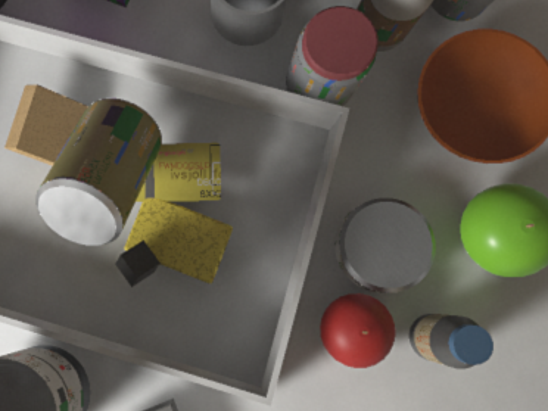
Straight-line distance, the sponge at pixel 181,237 to the block at pixel 137,262: 0.054 metres.
The depth of the block at pixel 137,262 is 0.669 metres.
The Euclidean distance from the spot at pixel 270,320 to the spot at pixel 183,201 measures 0.137 metres.
Going straight from the spot at pixel 352,314 to the spot at pixel 500,8 covers 0.340 metres.
As far as I can tell, the sponge at pixel 181,237 is 0.706 metres from the camera.
